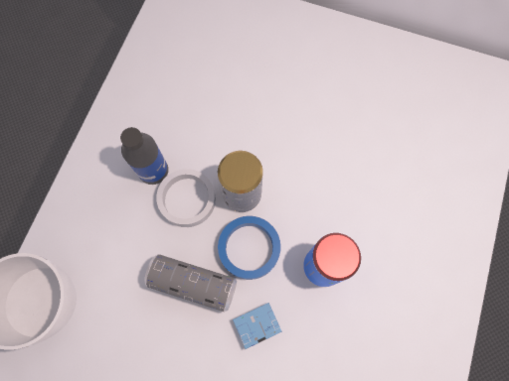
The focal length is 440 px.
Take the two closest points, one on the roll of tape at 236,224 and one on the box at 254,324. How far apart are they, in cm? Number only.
4.1

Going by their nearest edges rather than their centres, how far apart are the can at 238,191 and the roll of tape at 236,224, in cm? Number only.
1.1

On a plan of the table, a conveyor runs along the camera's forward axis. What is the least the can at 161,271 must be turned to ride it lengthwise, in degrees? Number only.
74

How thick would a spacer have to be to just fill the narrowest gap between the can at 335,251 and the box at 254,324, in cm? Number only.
7.4

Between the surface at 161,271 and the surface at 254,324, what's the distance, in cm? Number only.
16.2

